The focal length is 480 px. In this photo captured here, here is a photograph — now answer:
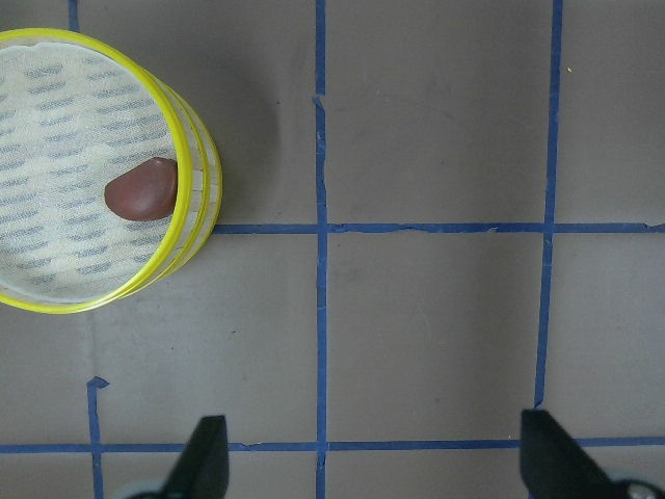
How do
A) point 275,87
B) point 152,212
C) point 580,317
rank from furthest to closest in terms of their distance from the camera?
point 580,317, point 275,87, point 152,212

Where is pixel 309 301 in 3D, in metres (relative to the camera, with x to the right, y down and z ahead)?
(-0.027, 0.055, 0.507)

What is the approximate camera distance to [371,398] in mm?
521

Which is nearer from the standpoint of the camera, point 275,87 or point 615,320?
point 275,87

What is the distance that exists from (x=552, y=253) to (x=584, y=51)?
0.673 ft

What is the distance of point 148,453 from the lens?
52.3cm

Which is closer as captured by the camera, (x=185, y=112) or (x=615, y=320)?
(x=185, y=112)

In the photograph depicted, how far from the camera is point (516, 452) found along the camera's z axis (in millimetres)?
530

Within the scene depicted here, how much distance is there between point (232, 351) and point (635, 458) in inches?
18.13

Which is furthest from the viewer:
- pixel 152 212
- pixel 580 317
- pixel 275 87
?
pixel 580 317

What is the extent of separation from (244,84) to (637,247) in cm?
44.0

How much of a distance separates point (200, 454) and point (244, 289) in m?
0.388

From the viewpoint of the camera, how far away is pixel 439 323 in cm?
51.3

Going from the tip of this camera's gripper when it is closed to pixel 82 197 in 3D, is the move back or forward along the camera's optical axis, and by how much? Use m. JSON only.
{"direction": "forward", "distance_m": 0.246}

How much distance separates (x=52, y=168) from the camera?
0.403 m

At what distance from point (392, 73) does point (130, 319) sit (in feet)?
1.211

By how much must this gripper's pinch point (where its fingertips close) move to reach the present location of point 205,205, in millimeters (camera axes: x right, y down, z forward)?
(-128, -97, 272)

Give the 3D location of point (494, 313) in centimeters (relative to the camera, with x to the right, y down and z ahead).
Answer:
(16.9, 6.8, 51.2)

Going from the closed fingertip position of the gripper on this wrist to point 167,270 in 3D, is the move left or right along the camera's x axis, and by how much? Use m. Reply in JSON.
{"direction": "left", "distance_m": 0.163}

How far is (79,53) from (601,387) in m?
0.598

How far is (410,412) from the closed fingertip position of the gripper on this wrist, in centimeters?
38.8

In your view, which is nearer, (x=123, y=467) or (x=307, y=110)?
(x=307, y=110)

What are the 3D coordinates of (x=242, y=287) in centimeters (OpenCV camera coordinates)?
(-9.6, 4.0, 50.4)

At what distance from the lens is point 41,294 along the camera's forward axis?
0.401 metres

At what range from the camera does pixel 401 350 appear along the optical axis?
0.515m

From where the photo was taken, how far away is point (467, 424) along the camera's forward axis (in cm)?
52.6

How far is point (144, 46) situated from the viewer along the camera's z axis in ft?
1.558
